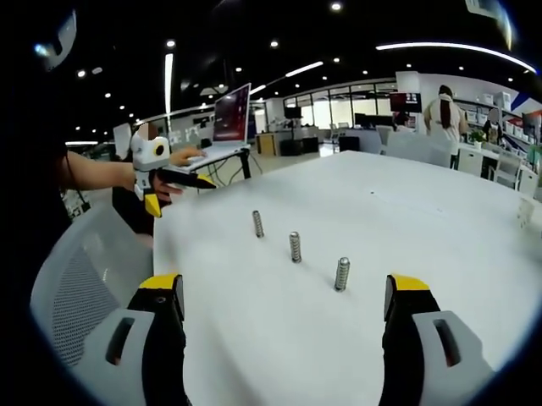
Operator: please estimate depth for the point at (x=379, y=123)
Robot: 421.3cm
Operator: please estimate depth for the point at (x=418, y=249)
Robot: 24.5cm
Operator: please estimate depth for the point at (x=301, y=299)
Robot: 21.4cm
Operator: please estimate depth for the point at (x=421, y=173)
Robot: 60.8cm
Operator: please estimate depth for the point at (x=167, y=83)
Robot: 287.6cm
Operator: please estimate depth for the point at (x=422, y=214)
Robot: 34.0cm
